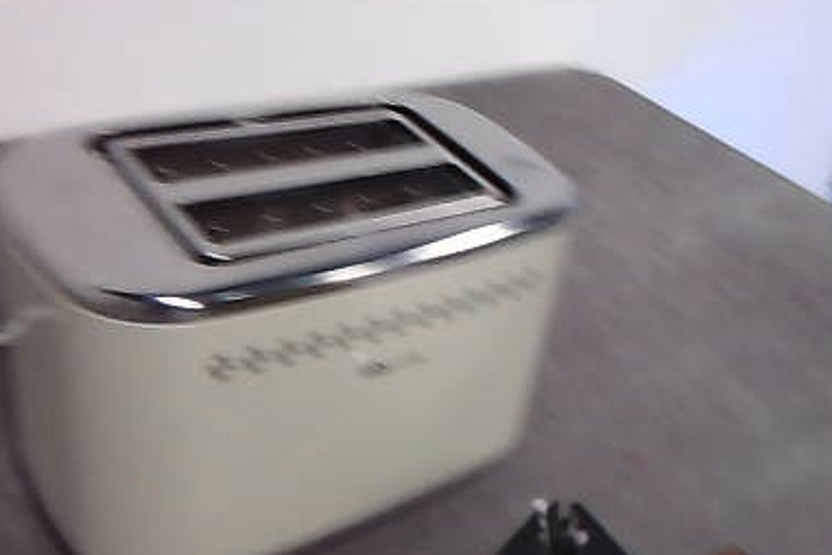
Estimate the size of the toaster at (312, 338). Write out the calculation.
True size ≈ 24.9 cm
Edge pixels: (10, 371), (550, 313)
Apparent size = √((550 − 10)² + (371 − 313)²) = 543 px
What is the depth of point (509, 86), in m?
1.078
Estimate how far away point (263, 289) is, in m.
0.382
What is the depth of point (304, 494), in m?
0.462
